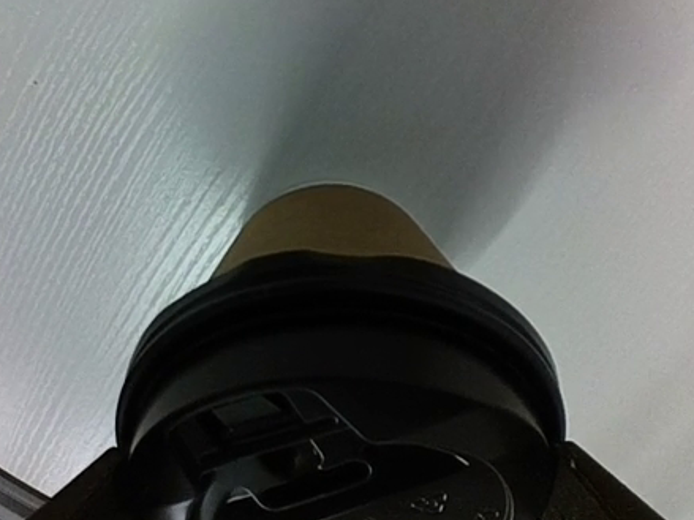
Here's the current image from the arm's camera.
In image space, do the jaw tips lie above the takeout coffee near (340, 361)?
no
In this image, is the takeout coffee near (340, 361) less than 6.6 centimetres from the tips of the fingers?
yes
